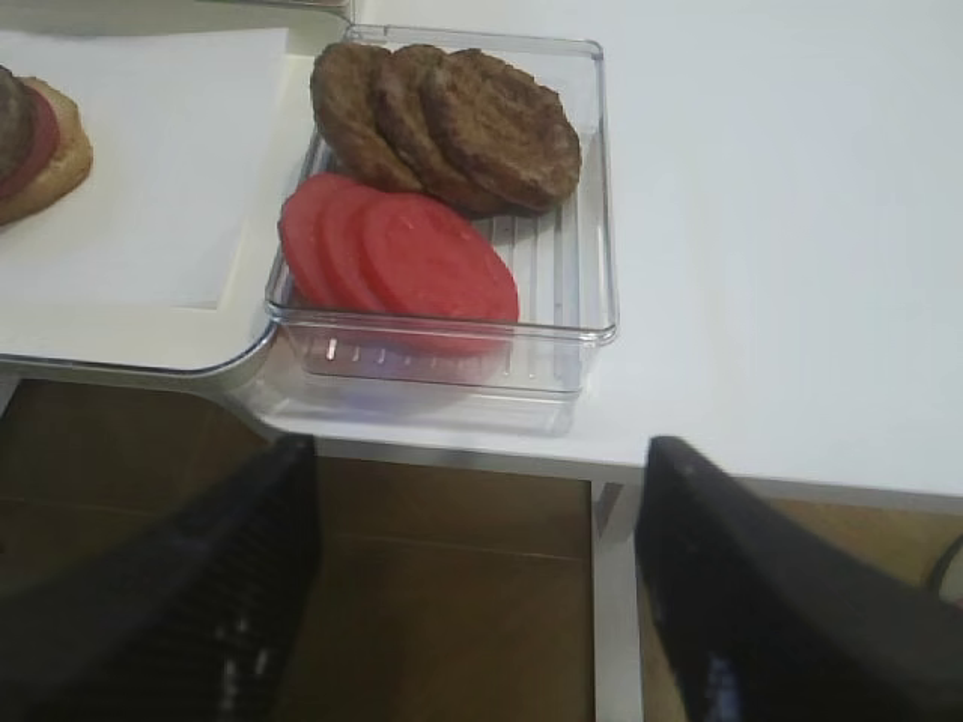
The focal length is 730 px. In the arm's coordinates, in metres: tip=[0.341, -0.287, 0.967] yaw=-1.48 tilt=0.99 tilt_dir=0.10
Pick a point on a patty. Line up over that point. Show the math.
Patty: at (500, 124)
Spot straight below the gripper: (486, 676)
Gap right in the picture ≈ 0.007 m
Gap up in the picture ≈ 0.237 m
Picture right, in the arm's axes = (cos(yaw), sin(yaw)) = (cos(-1.48), sin(-1.48)) = (0.091, -0.996)
Picture up, in the arm's axes = (-sin(yaw), cos(yaw)) = (0.996, 0.091)
Move = gap right × picture right + gap up × picture up = 0.007 × (0.091, -0.996) + 0.237 × (0.996, 0.091) = (0.237, 0.015) m
New position = tip + move = (0.341, -0.287) + (0.237, 0.015) = (0.578, -0.272) m
Length of the move = √(0.237² + 0.015²) = 0.237 m
Already lined up (within 0.02 m)? 0.237 ≥ 0.02, so no
